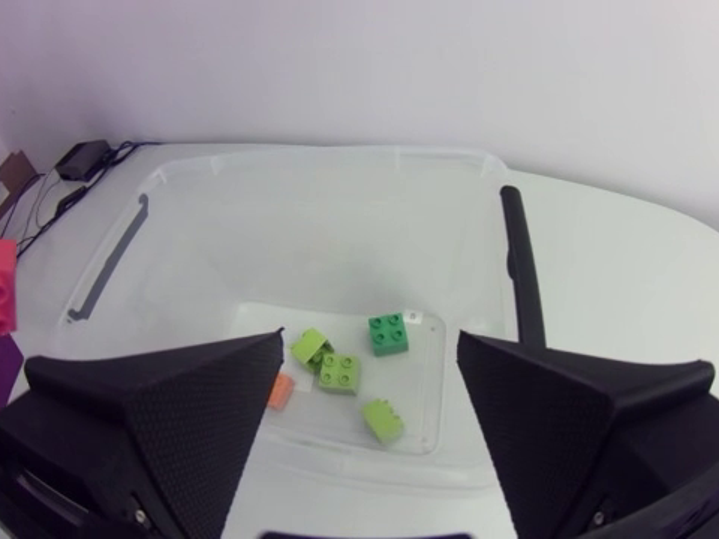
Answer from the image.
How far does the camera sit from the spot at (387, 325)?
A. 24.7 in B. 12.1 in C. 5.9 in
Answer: B
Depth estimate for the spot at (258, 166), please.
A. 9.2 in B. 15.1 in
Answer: A
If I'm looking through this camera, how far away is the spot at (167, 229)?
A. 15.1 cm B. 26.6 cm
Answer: B
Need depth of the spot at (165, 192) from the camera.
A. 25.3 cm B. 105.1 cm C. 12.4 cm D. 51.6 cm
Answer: A
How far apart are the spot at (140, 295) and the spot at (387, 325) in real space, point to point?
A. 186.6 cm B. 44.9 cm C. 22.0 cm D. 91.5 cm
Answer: C
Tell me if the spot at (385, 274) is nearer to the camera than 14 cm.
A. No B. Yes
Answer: A
